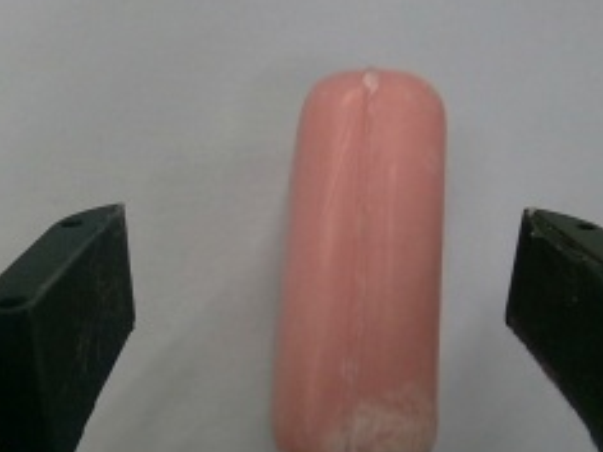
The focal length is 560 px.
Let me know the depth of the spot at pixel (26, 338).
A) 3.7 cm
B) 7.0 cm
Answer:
B
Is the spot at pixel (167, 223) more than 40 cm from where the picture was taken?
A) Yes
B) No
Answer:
B
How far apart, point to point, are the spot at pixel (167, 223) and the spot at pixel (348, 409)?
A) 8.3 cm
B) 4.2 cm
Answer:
A
